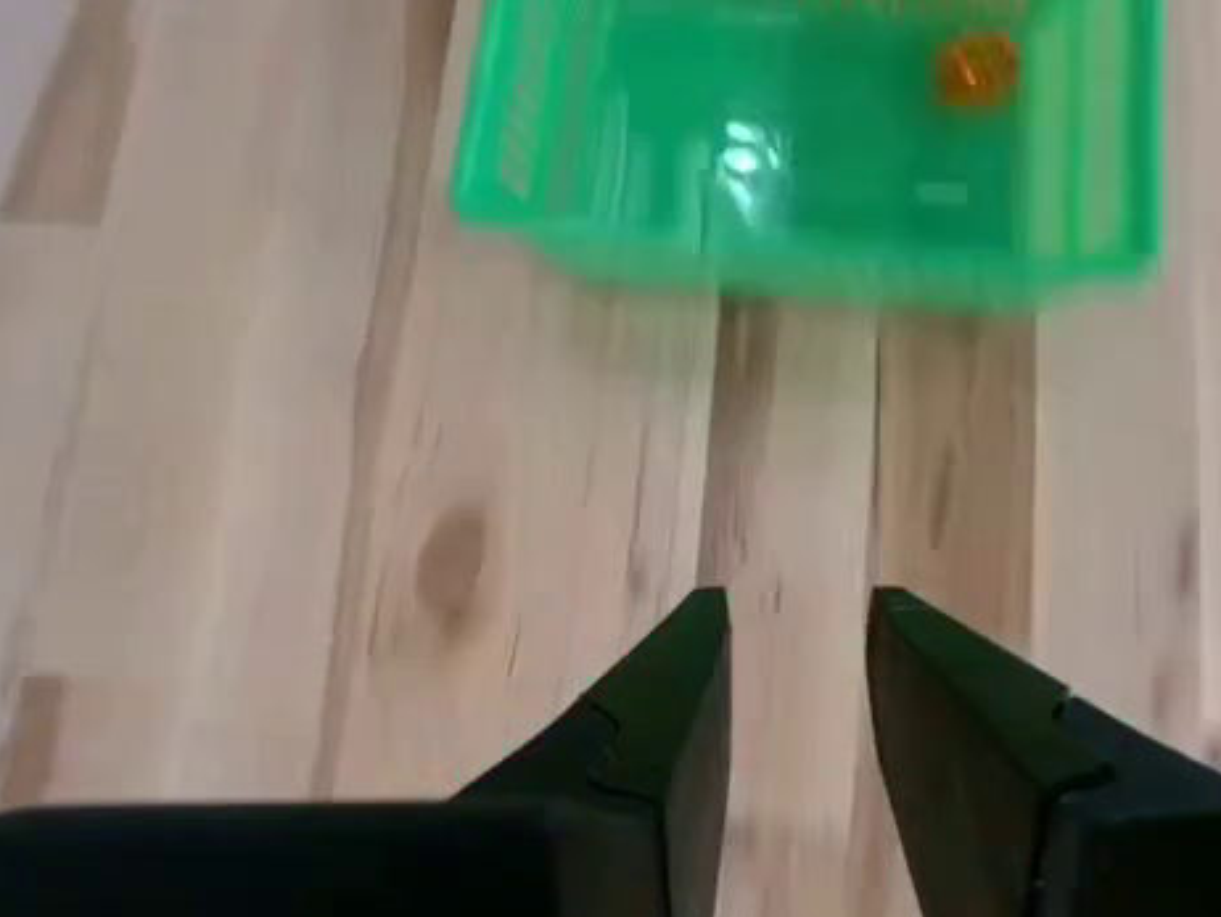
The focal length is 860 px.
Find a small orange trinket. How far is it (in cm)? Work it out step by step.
Position in the image: (981, 56)
Edge pixels: (939, 71), (1018, 71)
Apparent size = 1018 - 939 = 79 px
Actual size ≈ 2.2 cm
Distance = focal length · actual size / apparent size = 860 · 2.2 / 79 = 23.9 cm
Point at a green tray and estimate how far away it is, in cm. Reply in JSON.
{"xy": [717, 144], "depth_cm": 24.4}
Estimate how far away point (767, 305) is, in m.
0.24
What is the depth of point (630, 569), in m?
0.22
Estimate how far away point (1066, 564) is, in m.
0.22
